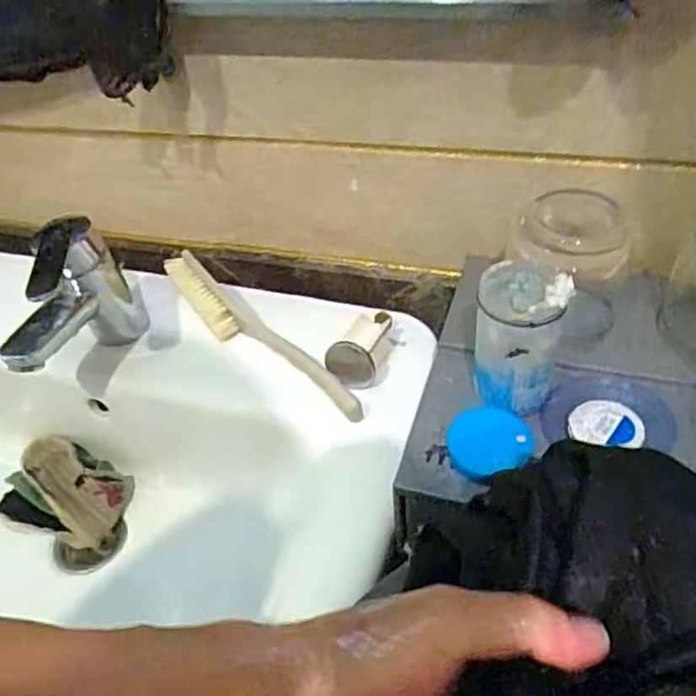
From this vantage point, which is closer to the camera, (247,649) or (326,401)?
(247,649)

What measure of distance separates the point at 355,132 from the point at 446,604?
0.399m

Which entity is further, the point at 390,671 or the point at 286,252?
the point at 286,252

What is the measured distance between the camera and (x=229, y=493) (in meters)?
0.550

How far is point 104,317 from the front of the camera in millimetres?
549

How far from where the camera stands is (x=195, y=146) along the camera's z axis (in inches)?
22.96

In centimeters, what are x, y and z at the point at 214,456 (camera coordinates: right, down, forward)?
(-11.1, 9.0, 55.5)

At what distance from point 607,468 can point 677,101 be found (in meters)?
0.292

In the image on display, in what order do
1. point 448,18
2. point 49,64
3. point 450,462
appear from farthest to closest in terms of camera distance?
point 49,64 → point 448,18 → point 450,462

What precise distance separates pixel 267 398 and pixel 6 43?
35.5 cm

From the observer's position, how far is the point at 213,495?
22.04 inches

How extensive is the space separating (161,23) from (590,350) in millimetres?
371

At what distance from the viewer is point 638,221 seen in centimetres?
46.1

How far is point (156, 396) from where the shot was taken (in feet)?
1.821

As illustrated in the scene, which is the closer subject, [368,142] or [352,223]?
[368,142]

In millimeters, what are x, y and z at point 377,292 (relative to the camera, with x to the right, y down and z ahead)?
(27, -50, 610)

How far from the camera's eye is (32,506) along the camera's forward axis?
0.587 meters

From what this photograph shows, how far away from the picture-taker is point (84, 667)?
0.738 feet

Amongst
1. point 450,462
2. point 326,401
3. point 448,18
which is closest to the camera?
point 450,462

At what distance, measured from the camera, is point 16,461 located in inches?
24.18

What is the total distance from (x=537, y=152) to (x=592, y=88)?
6.0 centimetres

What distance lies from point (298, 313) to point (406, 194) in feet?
0.444

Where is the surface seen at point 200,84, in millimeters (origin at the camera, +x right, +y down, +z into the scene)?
(-121, -216, 548)
